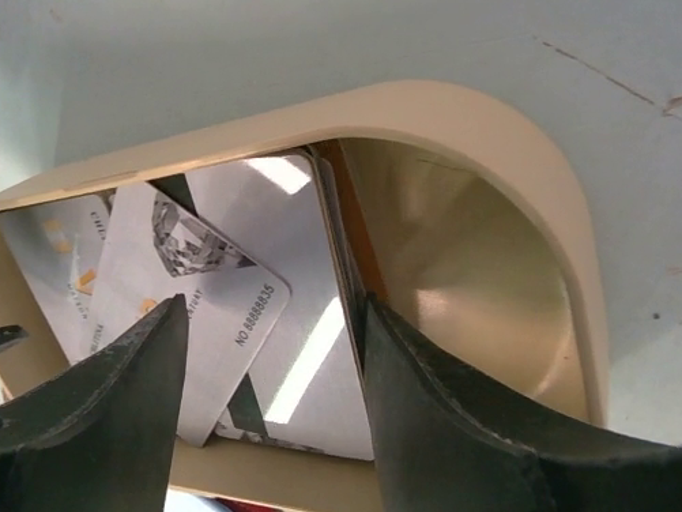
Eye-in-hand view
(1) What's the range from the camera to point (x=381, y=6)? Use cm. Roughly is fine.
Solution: Point (x=381, y=6) sits about 13 centimetres away.
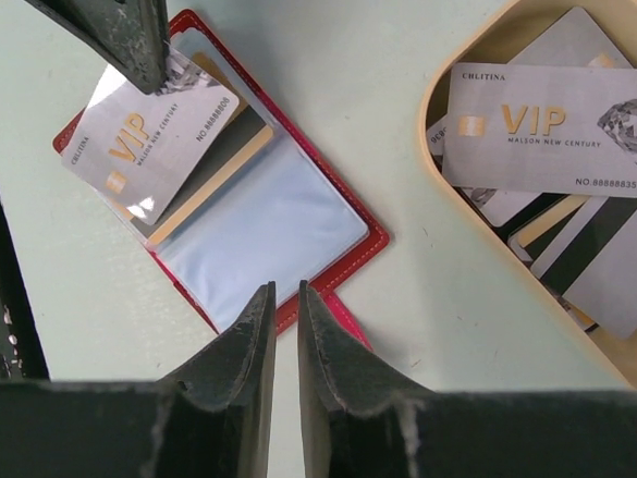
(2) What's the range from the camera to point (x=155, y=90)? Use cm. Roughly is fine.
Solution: Point (x=155, y=90) sits about 19 centimetres away.
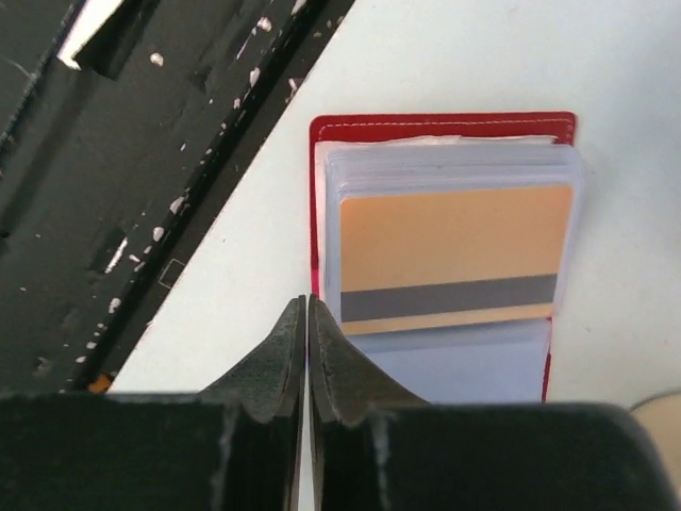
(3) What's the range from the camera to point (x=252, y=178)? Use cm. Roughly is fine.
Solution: Point (x=252, y=178) sits about 17 centimetres away.
